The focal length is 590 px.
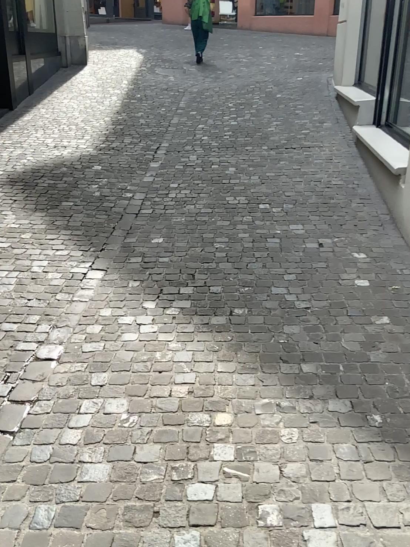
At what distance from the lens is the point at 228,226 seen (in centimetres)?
466

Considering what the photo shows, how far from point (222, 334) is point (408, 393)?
99 cm

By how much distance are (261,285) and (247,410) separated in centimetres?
130

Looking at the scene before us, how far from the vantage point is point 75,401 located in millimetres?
2570

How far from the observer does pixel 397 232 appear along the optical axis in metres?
4.43

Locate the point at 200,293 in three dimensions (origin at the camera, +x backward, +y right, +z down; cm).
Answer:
(-359, -3, 12)

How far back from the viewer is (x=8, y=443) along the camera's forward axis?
7.59ft

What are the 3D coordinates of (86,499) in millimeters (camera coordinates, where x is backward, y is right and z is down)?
(-2026, -407, 774)

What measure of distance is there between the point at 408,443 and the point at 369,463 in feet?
0.69

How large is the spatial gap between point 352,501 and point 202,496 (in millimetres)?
513

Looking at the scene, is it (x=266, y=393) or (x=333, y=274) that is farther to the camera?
(x=333, y=274)

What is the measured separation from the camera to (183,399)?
258 cm

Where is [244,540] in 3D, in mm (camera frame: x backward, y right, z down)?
(-1845, 125, 844)

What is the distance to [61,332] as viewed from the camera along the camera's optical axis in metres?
3.16

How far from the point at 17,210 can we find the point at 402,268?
3.16m

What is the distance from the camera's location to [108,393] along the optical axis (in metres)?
2.63

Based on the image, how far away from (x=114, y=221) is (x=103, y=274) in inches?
40.0

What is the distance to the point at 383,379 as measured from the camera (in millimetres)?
2682

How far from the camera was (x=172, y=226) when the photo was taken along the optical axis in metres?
4.67
